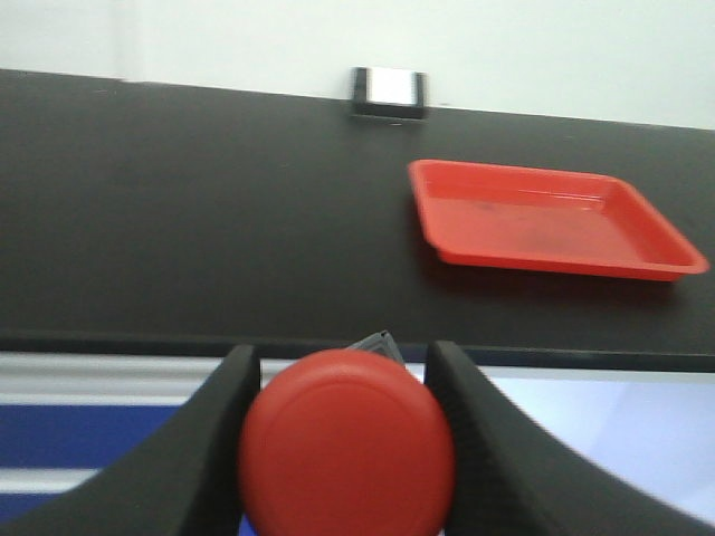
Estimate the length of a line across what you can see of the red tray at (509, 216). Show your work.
Physical span ≈ 33.3 cm
Edges: (418, 209), (677, 231)
Span in the image = √((677 − 418)² + (231 − 209)²) = 260 px
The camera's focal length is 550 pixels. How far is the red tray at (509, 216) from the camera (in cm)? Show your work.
Distance = focal length × physical span / span in the image = 550 × 33.3 / 260 = 70.4 cm
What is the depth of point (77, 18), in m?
1.045
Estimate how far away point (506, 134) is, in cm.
106.2
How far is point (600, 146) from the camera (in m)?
1.053
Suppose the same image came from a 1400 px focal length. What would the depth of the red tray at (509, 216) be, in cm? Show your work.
Distance = focal length × physical span / span in the image = 1400 × 33.3 / 260 = 179.3 cm
